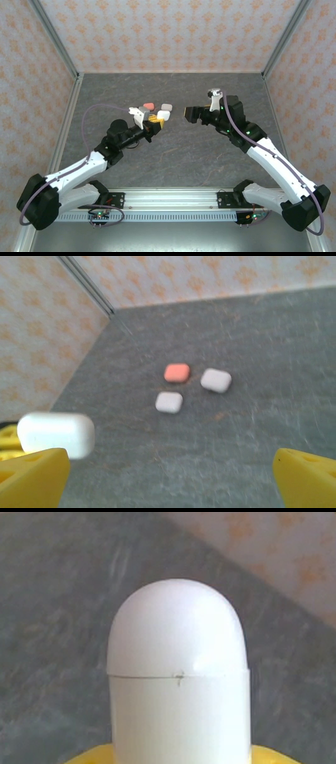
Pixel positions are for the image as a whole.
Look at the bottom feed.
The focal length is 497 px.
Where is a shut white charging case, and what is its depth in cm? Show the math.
Position in the image: (178, 708)
Edge pixels: (110, 719), (250, 709)
Span in pixels = √((250 - 110)² + (719 - 709)²) = 140 px
Physical span ≈ 2.0 cm
Distance = focal length × physical span / span in pixels = 497 × 2.0 / 140 = 7.1 cm
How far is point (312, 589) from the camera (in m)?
0.769
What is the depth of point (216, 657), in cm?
6.8
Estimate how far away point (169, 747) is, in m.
0.066
